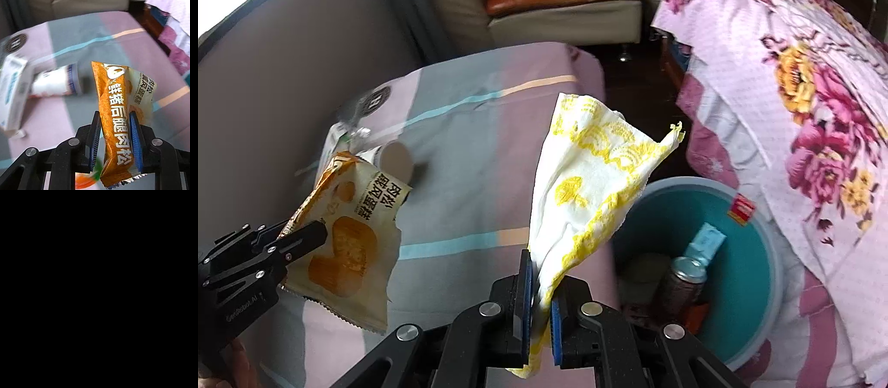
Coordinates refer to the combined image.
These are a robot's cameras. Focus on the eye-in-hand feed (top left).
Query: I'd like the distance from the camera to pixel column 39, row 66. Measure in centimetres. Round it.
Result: about 30 cm
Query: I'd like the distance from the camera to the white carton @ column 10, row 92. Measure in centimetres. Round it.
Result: about 21 cm
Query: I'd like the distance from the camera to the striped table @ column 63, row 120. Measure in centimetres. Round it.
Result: about 24 cm
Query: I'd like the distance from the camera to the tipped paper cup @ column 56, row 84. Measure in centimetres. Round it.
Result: about 22 cm
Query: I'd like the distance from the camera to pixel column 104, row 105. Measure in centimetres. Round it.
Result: about 11 cm
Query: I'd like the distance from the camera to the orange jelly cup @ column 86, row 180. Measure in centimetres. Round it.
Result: about 18 cm
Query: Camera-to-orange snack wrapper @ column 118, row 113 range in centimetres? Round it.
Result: about 10 cm
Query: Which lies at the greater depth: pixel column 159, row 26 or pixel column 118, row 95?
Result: pixel column 159, row 26
